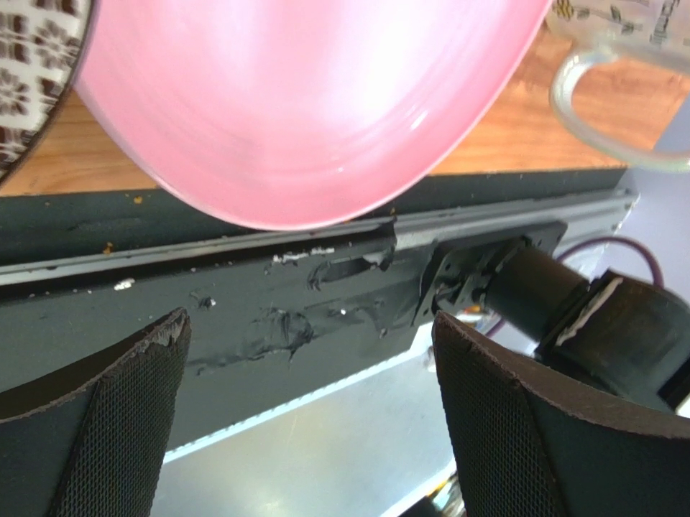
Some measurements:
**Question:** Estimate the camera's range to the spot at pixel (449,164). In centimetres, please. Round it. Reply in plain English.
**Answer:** The spot at pixel (449,164) sits about 28cm away.

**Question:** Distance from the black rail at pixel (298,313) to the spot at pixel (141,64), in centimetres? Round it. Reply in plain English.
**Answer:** ~16cm

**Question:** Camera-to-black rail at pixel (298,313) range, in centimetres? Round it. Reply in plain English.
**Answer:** About 25cm.

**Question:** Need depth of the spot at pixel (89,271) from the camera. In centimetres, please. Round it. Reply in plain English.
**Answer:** The spot at pixel (89,271) sits about 17cm away.

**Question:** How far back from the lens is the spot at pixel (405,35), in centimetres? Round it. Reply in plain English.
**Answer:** Roughly 19cm.

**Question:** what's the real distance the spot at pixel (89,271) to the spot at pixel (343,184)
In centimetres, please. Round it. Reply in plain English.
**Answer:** Looks like 10cm.

